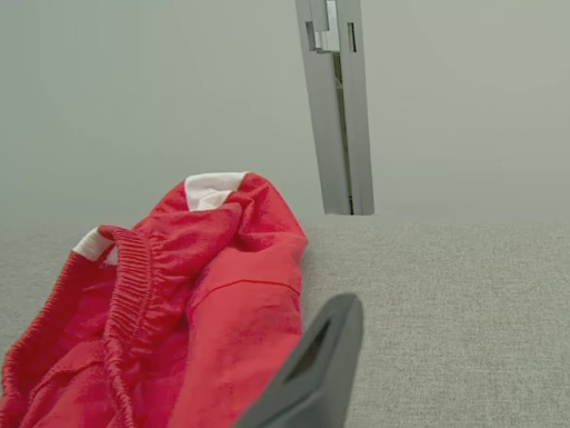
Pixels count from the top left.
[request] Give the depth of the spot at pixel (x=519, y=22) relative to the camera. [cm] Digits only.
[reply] 65.8
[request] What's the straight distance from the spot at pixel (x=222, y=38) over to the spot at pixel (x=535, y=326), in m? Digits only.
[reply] 0.606
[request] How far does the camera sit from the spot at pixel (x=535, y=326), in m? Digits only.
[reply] 0.302
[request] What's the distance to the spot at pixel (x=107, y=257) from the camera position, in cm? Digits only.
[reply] 33.7
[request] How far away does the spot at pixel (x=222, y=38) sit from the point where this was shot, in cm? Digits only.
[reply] 78.5
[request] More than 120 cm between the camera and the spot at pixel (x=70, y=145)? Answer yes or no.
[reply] no
